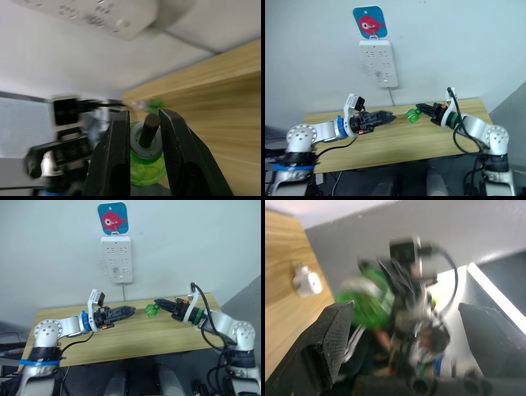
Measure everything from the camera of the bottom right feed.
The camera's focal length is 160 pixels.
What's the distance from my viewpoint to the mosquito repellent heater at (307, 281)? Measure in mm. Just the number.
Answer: 373
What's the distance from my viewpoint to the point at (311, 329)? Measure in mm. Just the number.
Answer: 68
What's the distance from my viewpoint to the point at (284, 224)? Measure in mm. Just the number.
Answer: 411
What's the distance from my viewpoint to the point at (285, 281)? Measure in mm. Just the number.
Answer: 353
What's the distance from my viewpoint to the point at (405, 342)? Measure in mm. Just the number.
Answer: 300
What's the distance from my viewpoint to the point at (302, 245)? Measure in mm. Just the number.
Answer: 462
